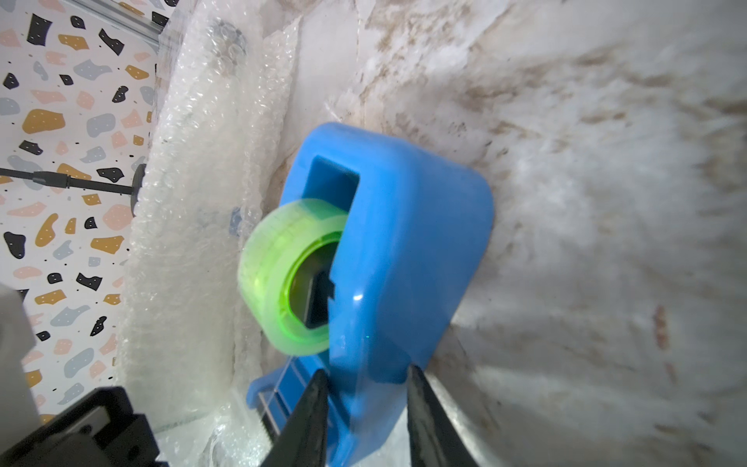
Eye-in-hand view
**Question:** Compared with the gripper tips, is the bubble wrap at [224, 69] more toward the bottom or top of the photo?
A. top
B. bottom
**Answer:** A.

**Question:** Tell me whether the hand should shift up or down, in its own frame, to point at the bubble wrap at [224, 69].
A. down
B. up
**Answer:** B.

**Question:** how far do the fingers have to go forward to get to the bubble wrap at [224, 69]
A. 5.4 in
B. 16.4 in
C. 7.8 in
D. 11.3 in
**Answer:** A.

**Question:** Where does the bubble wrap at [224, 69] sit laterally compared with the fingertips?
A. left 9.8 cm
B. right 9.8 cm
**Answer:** A.

